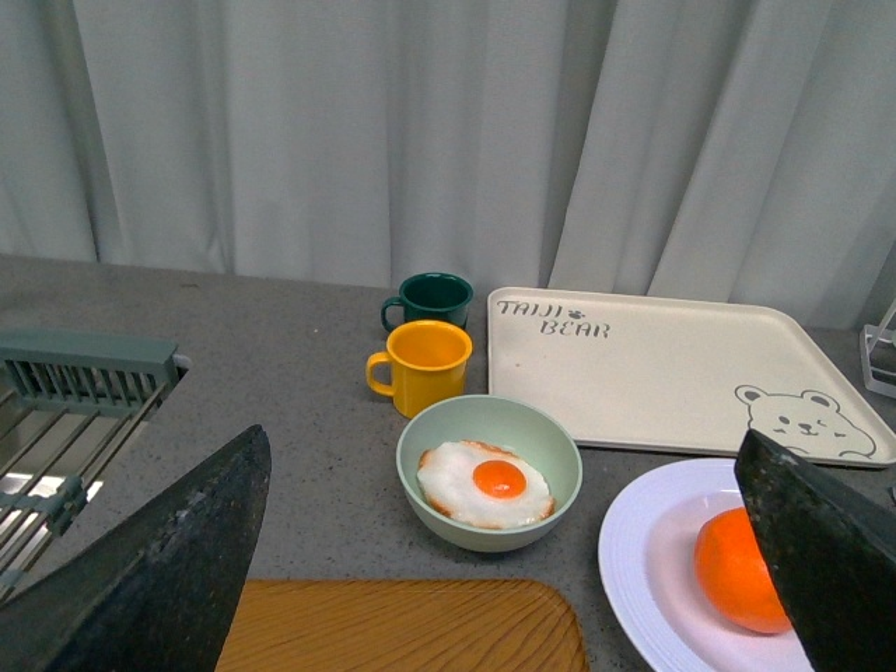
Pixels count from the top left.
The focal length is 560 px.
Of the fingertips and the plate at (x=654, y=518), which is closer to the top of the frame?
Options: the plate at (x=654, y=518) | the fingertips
the fingertips
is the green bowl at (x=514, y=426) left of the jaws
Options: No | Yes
No
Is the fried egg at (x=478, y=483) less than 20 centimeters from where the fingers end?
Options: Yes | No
No
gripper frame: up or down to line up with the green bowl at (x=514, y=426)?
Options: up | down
down
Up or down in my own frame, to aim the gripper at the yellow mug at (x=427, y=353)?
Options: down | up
down
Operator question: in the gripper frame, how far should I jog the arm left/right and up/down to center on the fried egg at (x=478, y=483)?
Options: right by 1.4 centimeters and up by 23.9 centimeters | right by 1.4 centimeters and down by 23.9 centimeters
right by 1.4 centimeters and down by 23.9 centimeters
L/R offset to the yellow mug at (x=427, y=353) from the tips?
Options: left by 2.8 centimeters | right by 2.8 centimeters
left by 2.8 centimeters
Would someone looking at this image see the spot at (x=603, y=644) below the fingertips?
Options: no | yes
yes
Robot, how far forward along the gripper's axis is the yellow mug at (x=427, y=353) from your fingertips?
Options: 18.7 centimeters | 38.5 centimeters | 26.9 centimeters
38.5 centimeters
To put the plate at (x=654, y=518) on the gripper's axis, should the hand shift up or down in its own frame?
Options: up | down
down
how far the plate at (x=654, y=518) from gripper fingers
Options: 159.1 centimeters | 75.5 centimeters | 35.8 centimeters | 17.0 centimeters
35.8 centimeters
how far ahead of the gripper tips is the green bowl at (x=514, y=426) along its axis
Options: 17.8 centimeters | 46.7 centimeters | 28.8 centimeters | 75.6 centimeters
28.8 centimeters
